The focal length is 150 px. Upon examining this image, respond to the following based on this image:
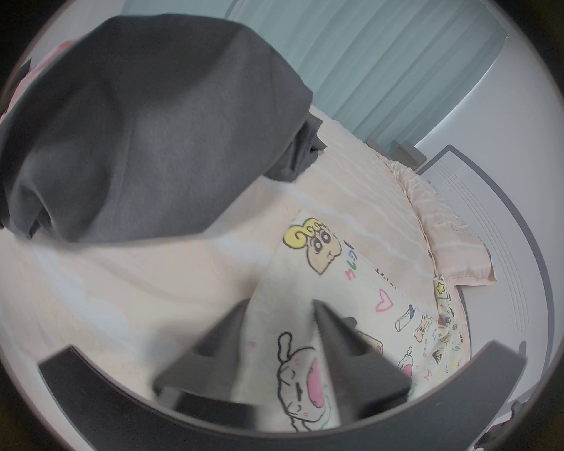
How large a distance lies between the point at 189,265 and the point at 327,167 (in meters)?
0.236

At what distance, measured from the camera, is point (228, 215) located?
0.102m

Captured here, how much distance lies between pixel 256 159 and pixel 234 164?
0.034 ft

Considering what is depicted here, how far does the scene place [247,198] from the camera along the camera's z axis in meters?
0.118

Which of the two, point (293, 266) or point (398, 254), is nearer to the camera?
point (293, 266)

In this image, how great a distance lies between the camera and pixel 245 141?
0.059 m

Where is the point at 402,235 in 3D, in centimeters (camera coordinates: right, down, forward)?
(24.6, 1.9, 25.7)

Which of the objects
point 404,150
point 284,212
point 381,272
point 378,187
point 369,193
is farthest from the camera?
point 404,150

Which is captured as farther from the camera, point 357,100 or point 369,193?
point 357,100

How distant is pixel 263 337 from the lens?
6.7 cm

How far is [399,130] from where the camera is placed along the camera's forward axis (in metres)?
0.954

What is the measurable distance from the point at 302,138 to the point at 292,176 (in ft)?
0.133

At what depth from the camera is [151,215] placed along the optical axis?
0.175 ft

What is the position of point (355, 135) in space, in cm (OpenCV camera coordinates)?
(62.6, -75.7, 108.5)

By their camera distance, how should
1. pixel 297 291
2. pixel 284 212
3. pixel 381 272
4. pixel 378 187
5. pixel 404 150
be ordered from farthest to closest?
1. pixel 404 150
2. pixel 378 187
3. pixel 381 272
4. pixel 284 212
5. pixel 297 291

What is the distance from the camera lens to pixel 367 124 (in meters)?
0.985

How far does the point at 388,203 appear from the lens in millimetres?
318

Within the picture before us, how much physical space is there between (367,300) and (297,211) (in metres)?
0.098

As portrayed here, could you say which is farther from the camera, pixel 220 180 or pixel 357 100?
pixel 357 100

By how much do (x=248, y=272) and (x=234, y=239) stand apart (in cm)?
2.3

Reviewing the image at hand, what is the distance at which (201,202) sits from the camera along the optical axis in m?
0.062

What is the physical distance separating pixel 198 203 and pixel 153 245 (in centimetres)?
4.0

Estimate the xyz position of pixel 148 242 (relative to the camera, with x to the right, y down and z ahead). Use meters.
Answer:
(-0.073, 0.009, 0.067)
